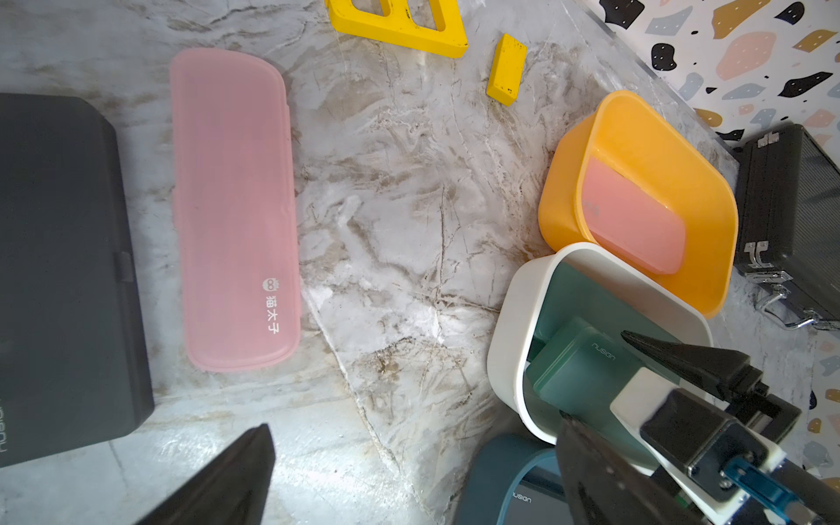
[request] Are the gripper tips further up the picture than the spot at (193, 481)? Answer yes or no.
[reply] Yes.
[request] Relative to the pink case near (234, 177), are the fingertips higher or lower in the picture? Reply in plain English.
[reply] In the picture, the fingertips appear lower than the pink case near (234, 177).
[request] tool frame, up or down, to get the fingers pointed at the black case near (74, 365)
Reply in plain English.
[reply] For pointing at the black case near (74, 365), the required vertical shift in the gripper's own frame is down.
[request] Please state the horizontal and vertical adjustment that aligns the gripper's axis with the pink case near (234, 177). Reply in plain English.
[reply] 13 centimetres left and 5 centimetres up should do it.
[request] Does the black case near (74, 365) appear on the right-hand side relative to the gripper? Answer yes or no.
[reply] no
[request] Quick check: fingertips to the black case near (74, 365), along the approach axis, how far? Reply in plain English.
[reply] Looks like 7 centimetres.
